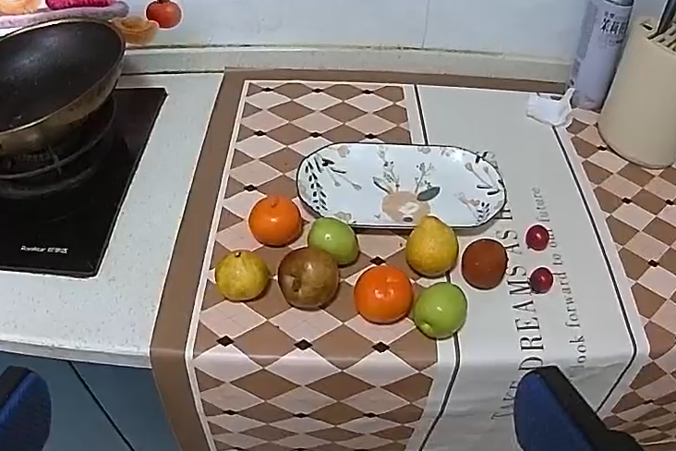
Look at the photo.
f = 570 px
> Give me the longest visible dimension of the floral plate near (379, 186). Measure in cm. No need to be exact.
28 cm
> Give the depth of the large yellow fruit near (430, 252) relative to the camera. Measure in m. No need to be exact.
0.63 m
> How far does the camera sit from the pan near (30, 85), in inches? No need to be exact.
33 in
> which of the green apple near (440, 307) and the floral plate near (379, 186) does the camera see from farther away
the floral plate
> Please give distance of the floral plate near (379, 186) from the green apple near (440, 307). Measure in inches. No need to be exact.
9 in
